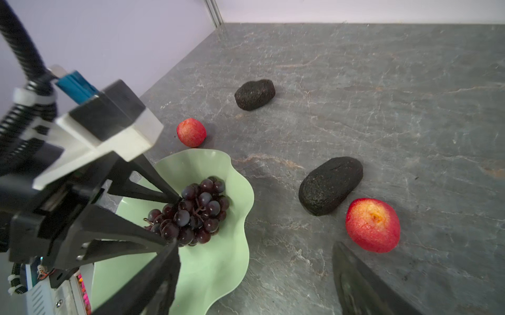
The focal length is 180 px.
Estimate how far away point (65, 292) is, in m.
0.294
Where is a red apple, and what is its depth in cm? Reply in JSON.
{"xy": [372, 222], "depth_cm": 17.9}
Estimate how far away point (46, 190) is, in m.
0.130
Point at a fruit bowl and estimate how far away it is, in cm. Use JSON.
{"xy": [214, 263], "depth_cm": 24.2}
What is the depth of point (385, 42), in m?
0.379
